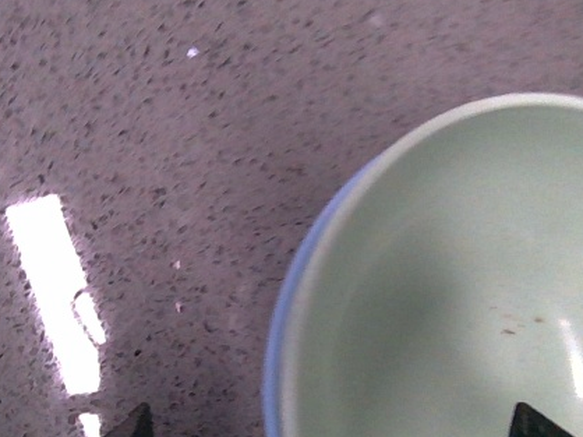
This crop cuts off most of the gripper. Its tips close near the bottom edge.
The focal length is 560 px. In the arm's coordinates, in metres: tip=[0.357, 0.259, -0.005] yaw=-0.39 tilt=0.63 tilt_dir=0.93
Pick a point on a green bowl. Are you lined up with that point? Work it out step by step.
Green bowl: pixel (523, 252)
Going straight down, the gripper lands at: (307, 411)
Gap right in the image ≈ 0.077 m
Gap up in the image ≈ 0.041 m
Image right, in the arm's axes = (cos(yaw), sin(yaw)) = (cos(-0.39), sin(-0.39)) = (0.925, -0.380)
Image up, in the arm's axes = (-sin(yaw), cos(yaw)) = (0.380, 0.925)
Move = gap right × image right + gap up × image up = 0.077 × (0.925, -0.380) + 0.041 × (0.380, 0.925) = (0.087, 0.009) m
Target = tip + move = (0.357, 0.259) + (0.087, 0.009) = (0.444, 0.268) m
Length of the move = √(0.087² + 0.009²) = 0.087 m
Lined up (within 0.02 m)? 0.087 ≥ 0.02, so no
